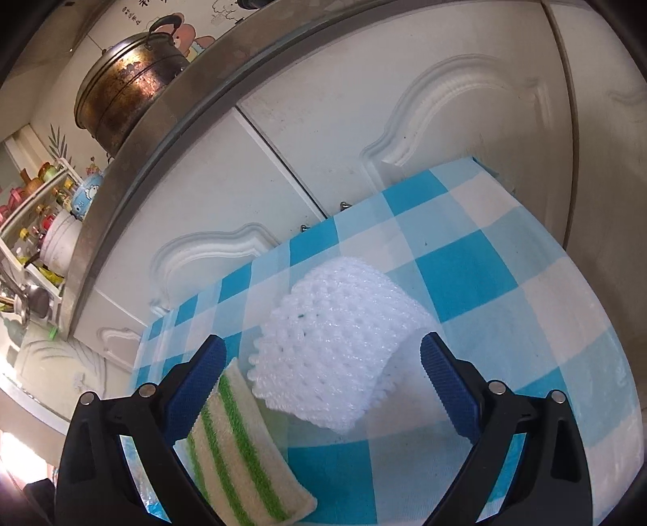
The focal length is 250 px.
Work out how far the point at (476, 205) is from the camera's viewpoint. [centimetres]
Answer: 17.2 centimetres
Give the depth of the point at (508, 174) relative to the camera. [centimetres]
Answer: 24.8 centimetres
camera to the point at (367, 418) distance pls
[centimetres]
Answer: 12.5 centimetres
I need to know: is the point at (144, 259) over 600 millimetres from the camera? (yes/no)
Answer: no
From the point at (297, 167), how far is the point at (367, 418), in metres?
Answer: 0.225 metres
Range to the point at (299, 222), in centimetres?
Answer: 28.2 centimetres
